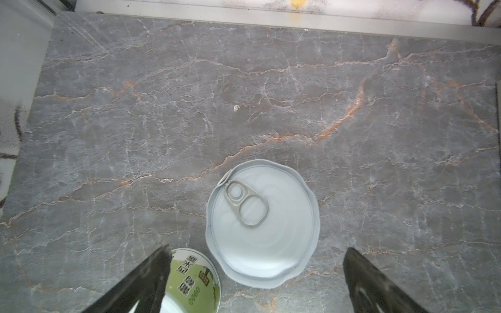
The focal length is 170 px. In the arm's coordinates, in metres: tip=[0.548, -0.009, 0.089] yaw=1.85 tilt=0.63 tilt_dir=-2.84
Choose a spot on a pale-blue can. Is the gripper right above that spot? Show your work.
Pale-blue can: pixel (263, 225)
Spot straight below the gripper: (255, 243)
Gap right in the image ≈ 0.005 m
Gap up in the image ≈ 0.011 m
Image right, in the arm's axes = (cos(yaw), sin(yaw)) = (cos(1.85), sin(1.85)) = (-0.276, 0.961)
Image up, in the arm's axes = (-sin(yaw), cos(yaw)) = (-0.961, -0.276)
Move = gap right * image right + gap up * image up = 0.005 * (-0.276, 0.961) + 0.011 * (-0.961, -0.276) = (-0.012, 0.002) m
New position = tip + move = (0.548, -0.009) + (-0.012, 0.002) = (0.536, -0.007) m
Length of the move = sqrt((-0.012)^2 + 0.002^2) = 0.012 m
Lined up (within 0.02 m)? 0.012 < 0.02, so yes
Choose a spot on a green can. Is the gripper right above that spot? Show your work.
Green can: pixel (195, 279)
Spot straight below the gripper: (255, 243)
Gap right in the image ≈ -0.048 m
Gap up in the image ≈ -0.033 m
Image right, in the arm's axes = (cos(yaw), sin(yaw)) = (cos(1.85), sin(1.85)) = (-0.276, 0.961)
Image up, in the arm's axes = (-sin(yaw), cos(yaw)) = (-0.961, -0.276)
Move = gap right * image right + gap up * image up = -0.048 * (-0.276, 0.961) + (-0.033) * (-0.961, -0.276) = (0.045, -0.037) m
New position = tip + move = (0.548, -0.009) + (0.045, -0.037) = (0.593, -0.046) m
Length of the move = sqrt(0.045^2 + (-0.037)^2) = 0.058 m
Lined up (within 0.02 m)? 0.058 >= 0.02, so no
